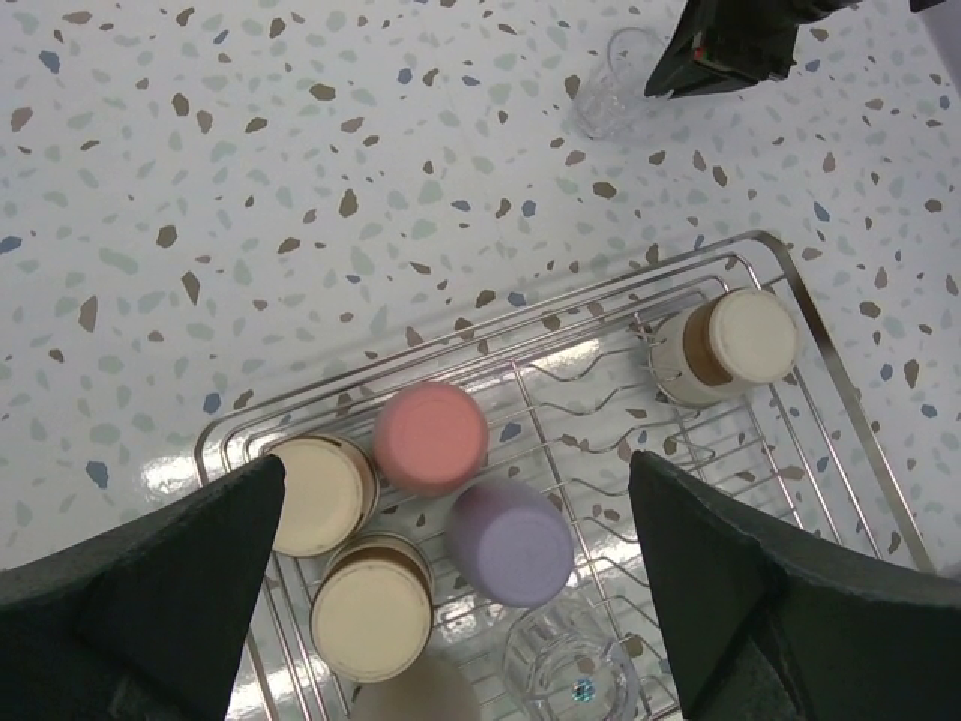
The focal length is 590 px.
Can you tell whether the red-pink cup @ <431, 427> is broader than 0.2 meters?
No.
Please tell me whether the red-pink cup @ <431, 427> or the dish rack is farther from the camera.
dish rack
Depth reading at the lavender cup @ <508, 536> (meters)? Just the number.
0.311
